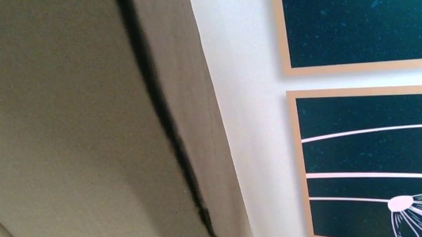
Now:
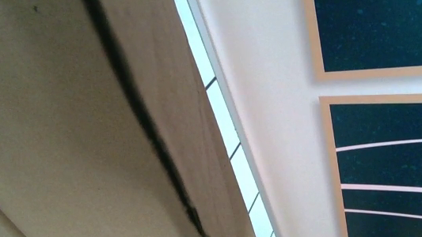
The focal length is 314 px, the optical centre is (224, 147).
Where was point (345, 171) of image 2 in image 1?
[310, 161]
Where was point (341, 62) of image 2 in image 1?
[306, 59]
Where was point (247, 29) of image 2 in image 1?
[219, 27]
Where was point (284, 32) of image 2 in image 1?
[254, 30]
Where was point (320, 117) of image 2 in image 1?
[287, 110]
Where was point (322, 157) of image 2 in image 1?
[289, 149]
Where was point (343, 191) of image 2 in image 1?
[308, 180]
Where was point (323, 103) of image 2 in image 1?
[290, 97]
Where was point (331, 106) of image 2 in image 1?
[297, 100]
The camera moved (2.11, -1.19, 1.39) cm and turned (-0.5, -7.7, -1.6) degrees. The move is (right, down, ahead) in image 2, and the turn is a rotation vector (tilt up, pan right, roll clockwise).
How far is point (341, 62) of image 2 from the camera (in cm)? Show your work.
Match in image 1: (306, 59)
Lens distortion: small
With the camera's turn undone = (306, 59) rotated by (0.5, 7.7, 1.6) degrees = (356, 55)
Disparity in x = 356 - 341 = 15 px
Pixels from centre = 356 - 224 = 132 px
Depth = (focal length * move right - pixels from centre * move ahead) / disparity = (314 * 2.11 - 132 * 1.39) / 15 = (662.54 - 183.48) / 15 = 479.06 / 15 = 31.9 cm
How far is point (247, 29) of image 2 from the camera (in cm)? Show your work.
Match in image 1: (219, 27)
Lens distortion: small
With the camera's turn undone = (219, 27) rotated by (0.5, 7.7, 1.6) degrees = (265, 23)
Disparity in x = 265 - 247 = 18 px
Pixels from centre = 265 - 224 = 41 px
Depth = (focal length * move right - pixels from centre * move ahead) / disparity = (314 * 2.11 - 41 * 1.39) / 18 = (662.54 - 56.99) / 18 = 605.55 / 18 = 33.6 cm
